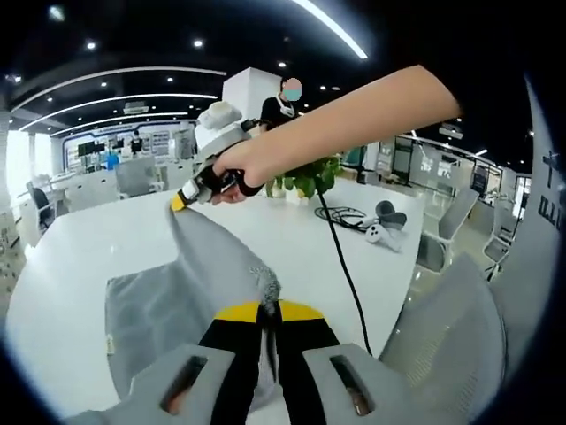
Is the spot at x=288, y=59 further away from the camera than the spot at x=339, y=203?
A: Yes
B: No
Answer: A
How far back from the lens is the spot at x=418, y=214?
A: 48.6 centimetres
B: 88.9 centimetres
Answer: B
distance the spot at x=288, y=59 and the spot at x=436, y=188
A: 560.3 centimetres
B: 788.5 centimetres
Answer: A
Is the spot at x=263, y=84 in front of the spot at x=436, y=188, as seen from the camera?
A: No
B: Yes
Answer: B
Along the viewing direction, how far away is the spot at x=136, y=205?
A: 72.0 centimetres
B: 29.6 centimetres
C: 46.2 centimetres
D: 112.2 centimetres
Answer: A
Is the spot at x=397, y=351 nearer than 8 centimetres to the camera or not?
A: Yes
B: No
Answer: B
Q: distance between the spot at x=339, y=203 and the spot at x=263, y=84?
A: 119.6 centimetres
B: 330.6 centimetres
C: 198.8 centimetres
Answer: B
